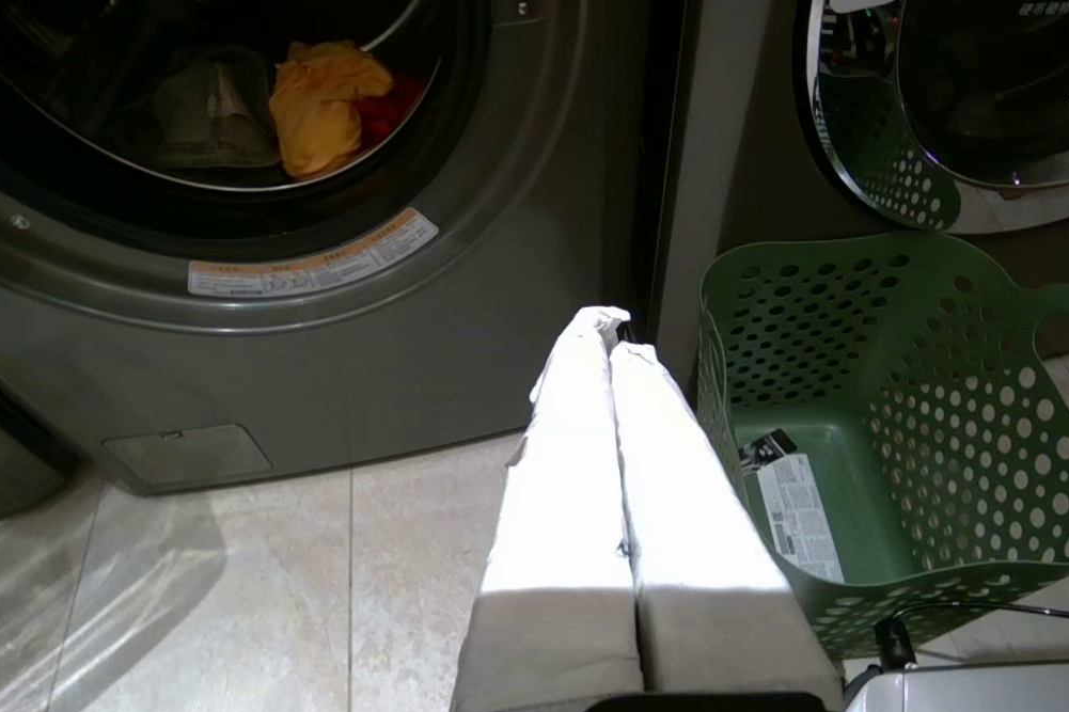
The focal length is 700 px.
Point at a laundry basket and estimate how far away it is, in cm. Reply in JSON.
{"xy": [867, 350], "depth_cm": 83.6}
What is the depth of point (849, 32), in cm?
52.0
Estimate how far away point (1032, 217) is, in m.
0.687
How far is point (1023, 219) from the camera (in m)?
0.688
